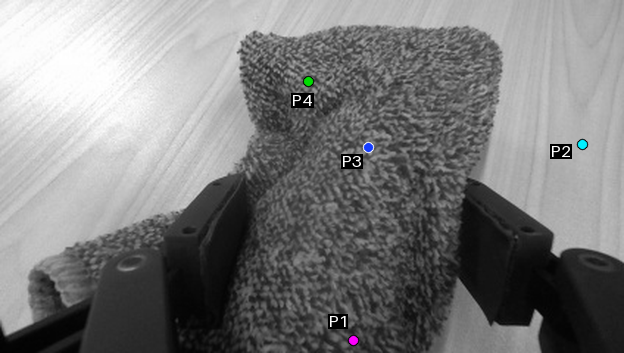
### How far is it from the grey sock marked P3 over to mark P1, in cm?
4.2 cm

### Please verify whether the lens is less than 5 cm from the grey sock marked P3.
No

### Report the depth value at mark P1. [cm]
6.1 cm

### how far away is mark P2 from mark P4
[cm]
12.1 cm

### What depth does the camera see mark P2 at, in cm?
13.2 cm

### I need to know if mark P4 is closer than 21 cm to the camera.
Yes

